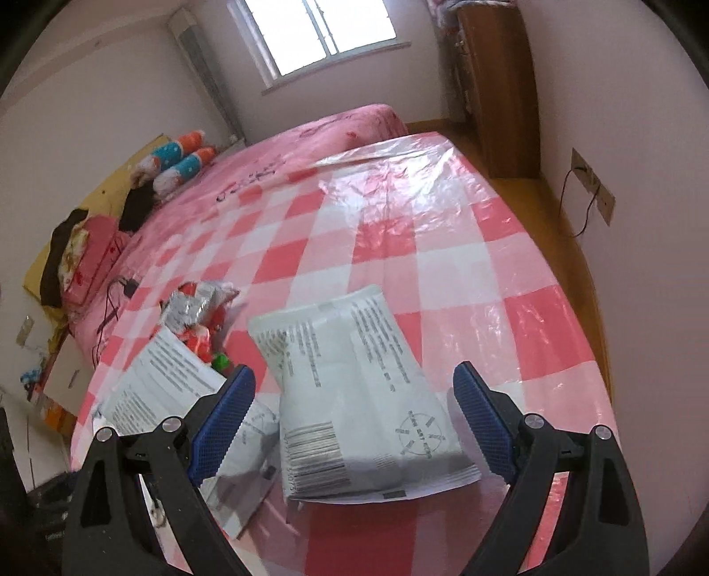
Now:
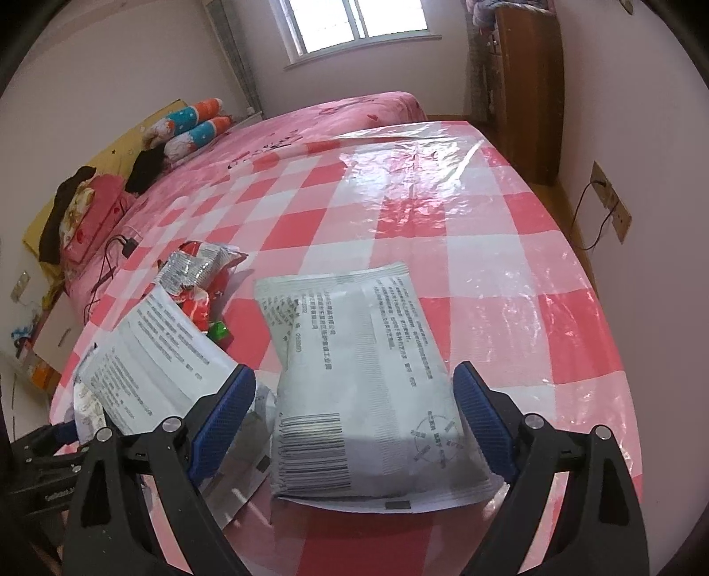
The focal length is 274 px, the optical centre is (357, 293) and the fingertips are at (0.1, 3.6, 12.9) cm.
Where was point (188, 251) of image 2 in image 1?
[186, 292]
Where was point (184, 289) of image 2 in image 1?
[187, 328]
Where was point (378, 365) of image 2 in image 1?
[361, 377]
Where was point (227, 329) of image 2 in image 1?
[228, 360]
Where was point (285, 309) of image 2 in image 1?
[276, 341]
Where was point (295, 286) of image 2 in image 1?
[283, 318]
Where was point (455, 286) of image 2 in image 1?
[425, 300]
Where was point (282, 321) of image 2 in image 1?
[275, 351]
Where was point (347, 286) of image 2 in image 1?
[328, 313]
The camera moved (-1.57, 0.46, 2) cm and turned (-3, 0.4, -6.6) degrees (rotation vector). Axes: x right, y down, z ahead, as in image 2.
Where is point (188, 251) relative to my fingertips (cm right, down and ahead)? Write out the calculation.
In image 1: (186, 292)
Lens distortion: too large to triangulate
Estimated depth ≈ 19.3 cm
Right of the camera ≈ -14.0 cm
Down from the camera ≈ -3.5 cm
Offset = (right, down, depth) − fingertips = (-14.0, -3.5, 19.3) − (0.1, 3.6, 12.9) = (-14.1, -7.1, 6.4) cm
Between the fingers? no
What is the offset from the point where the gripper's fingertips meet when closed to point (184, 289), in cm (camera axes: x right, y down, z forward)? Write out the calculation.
In image 1: (187, 328)
Lens distortion: too large to triangulate
Estimated depth ≈ 17.3 cm
Right of the camera ≈ -12.8 cm
Down from the camera ≈ -0.3 cm
Offset = (right, down, depth) − fingertips = (-12.8, -0.3, 17.3) − (0.1, 3.6, 12.9) = (-12.9, -3.9, 4.4) cm
Between the fingers? no
